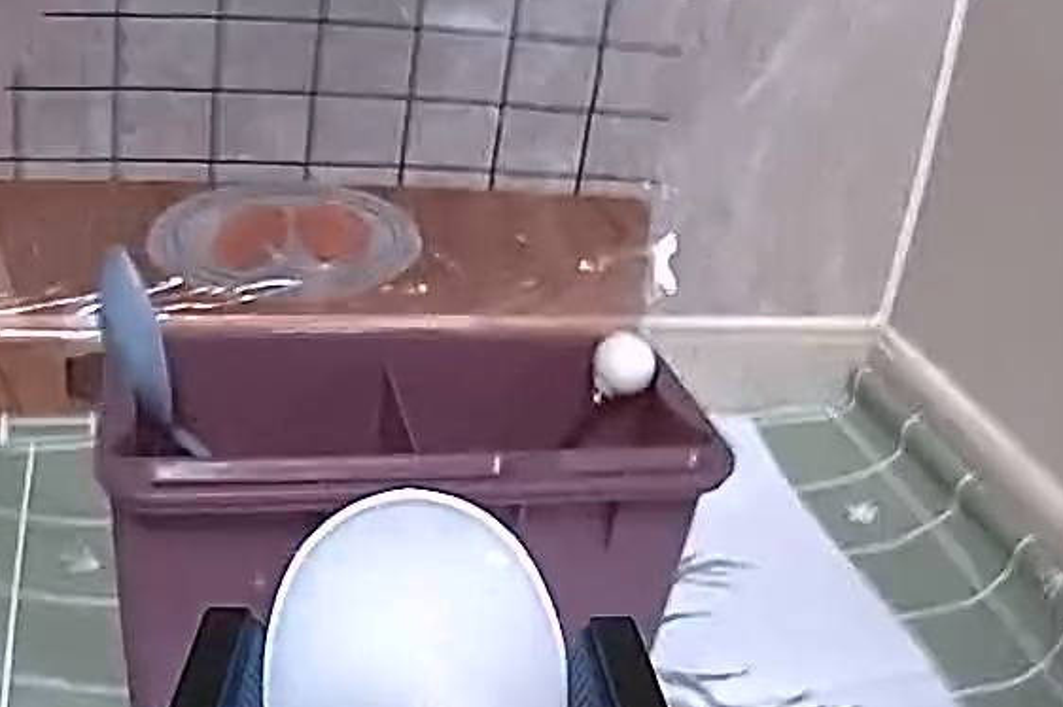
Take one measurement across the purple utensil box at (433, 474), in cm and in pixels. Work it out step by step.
True size ≈ 19.0 cm
Endpoints: (111, 529), (714, 427)
Size in pixels = √((714 − 111)² + (529 − 427)²) = 612 px
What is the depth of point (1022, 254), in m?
0.48
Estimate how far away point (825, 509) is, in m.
0.52
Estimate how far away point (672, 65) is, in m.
0.50
